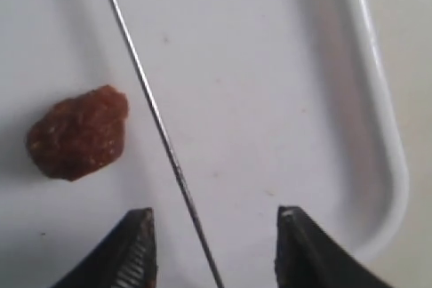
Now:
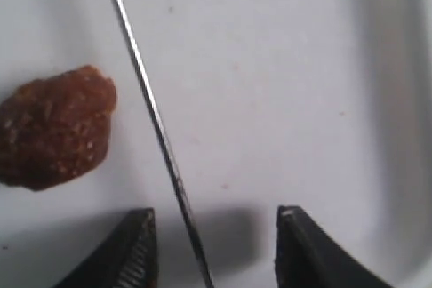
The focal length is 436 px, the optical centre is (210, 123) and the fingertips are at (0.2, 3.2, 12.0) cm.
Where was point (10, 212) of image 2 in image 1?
[50, 202]
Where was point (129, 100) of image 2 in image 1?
[137, 109]
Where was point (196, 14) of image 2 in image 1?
[186, 39]
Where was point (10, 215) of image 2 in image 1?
[50, 205]
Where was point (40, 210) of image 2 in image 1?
[74, 198]
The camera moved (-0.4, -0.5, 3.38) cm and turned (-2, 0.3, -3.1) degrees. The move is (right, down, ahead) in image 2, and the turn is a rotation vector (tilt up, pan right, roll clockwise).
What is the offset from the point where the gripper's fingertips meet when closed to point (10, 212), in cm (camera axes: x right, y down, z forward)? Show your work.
Match in image 1: (50, 202)
Lens distortion: small
Corrected for the turn = (50, 202) rotated by (2, -0.3, 3.1) degrees = (45, 178)
Parallax in x = 45 − 10 = 35 px
Pixels from centre = 45 − 210 = -165 px
Depth = (focal length × move right − pixels from centre × move ahead) / parallax = (436 × (-0.4) − (-165) × 3.38) / 35 = (-174.4 − (-557.7)) / 35 = 383.3 / 35 = 11.0 cm
Right of the camera = (x − centre x) × depth / focal length = (10 − 210) × 11.0 / 436 = -5.0 cm
Down from the camera = (y − centre y) × depth / focal length = (212 − 123) × 11.0 / 436 = 2.2 cm
Offset = (right, down, depth) − fingertips = (-5.0, 2.2, 11.0) − (0.2, 3.2, 12.0) = (-5.2, -1.0, -1.0) cm
Would closing now pinch that exact spot? no
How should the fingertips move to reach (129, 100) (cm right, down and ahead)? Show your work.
Match in image 1: (137, 109)
Lens distortion: small
Corrected for the turn = (137, 109) rotated by (2, -0.3, 3.1) degrees = (136, 90)
Parallax in y = 90 − 100 = -10 px
Pixels from centre = 90 − 123 = -33 px
Depth = (focal length × move down − pixels from centre × move ahead) / parallax = (436 × (-0.5) − (-33) × 3.38) / (-10) = (-218 − (-111.54)) / (-10) = -106.46 / (-10) = 10.6 cm
Right of the camera = (x − centre x) × depth / focal length = (129 − 210) × 10.6 / 436 = -2.0 cm
Down from the camera = (y − centre y) × depth / focal length = (100 − 123) × 10.6 / 436 = -0.6 cm
Offset = (right, down, depth) − fingertips = (-2.0, -0.6, 10.6) − (0.2, 3.2, 12.0) = (-2.2, -3.8, -1.4) cm
Would closing now pinch that exact spot? no
